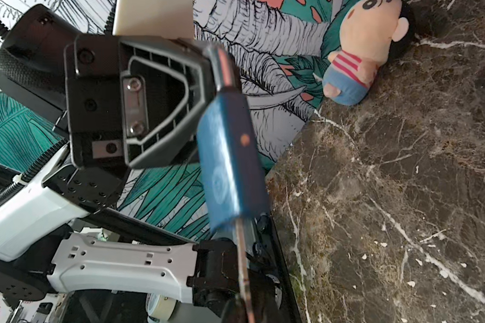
Input: Give the depth of the plush doll at [375, 28] relative to the camera.
Output: 46.4 cm.
Input: What's the plush doll at [375, 28]'s width?
Output: 8.7 cm.
